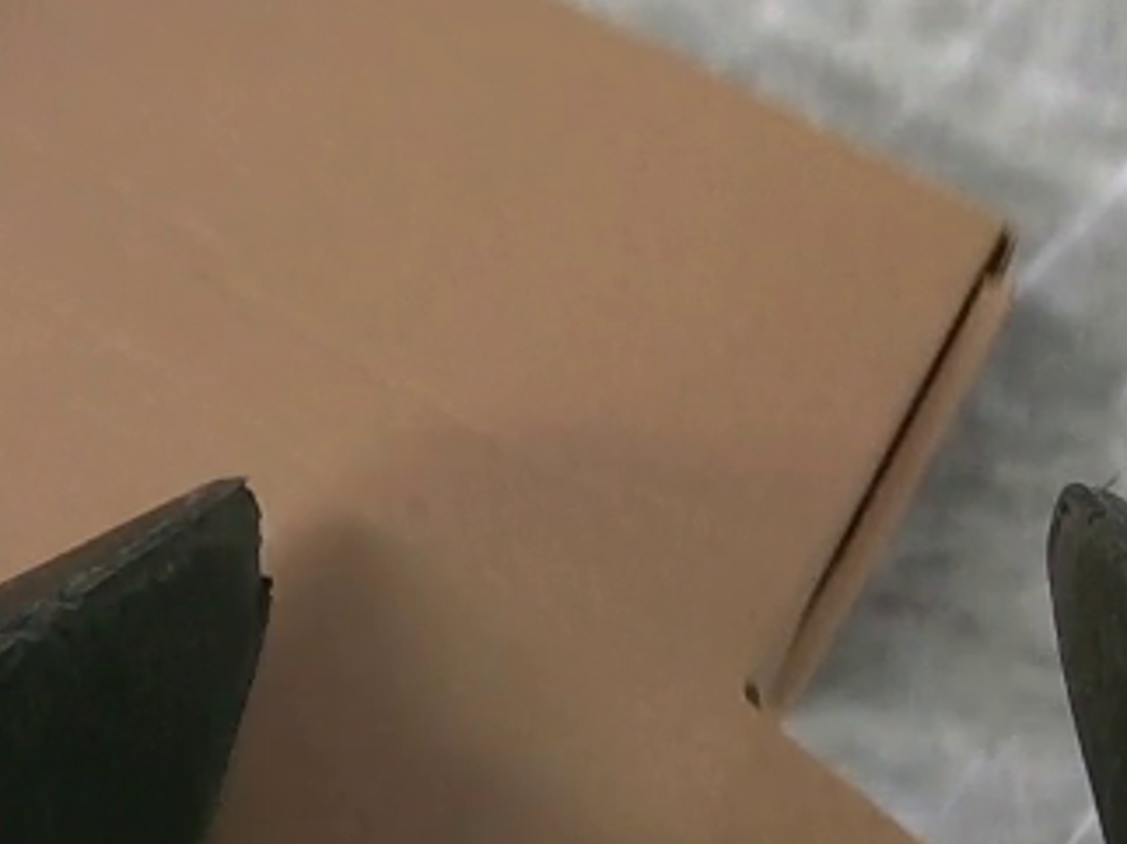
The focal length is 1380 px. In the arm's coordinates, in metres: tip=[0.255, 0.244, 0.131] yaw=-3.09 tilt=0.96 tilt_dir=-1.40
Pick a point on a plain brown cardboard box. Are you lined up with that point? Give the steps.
Plain brown cardboard box: pixel (152, 173)
Going straight down, the gripper lands at: (688, 513)
Offset right in the picture ≈ -0.075 m
Offset up in the picture ≈ 0.045 m
Picture right, in the arm's axes = (cos(yaw), sin(yaw)) = (cos(-3.09), sin(-3.09)) = (-0.999, -0.052)
Picture up, in the arm's axes = (-sin(yaw), cos(yaw)) = (0.052, -0.999)
Move = offset right × picture right + offset up × picture up = -0.075 × (-0.999, -0.052) + 0.045 × (0.052, -0.999) = (0.077, -0.041) m
Target = tip + move = (0.255, 0.244) + (0.077, -0.041) = (0.332, 0.203) m
Distance to move = √(0.077² + (-0.041)²) = 0.087 m
Lined up (within 0.02 m)? 0.087 ≥ 0.02, so no
